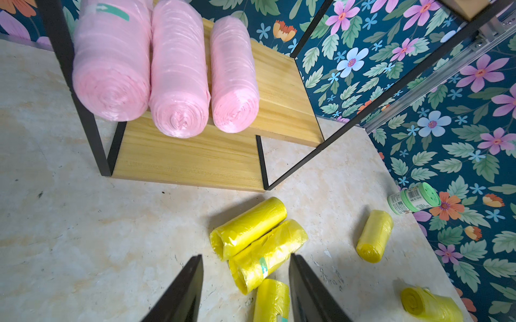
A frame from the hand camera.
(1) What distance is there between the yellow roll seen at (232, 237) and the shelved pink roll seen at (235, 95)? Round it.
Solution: about 20 centimetres
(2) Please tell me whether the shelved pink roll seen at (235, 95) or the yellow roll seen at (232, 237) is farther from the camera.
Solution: the yellow roll
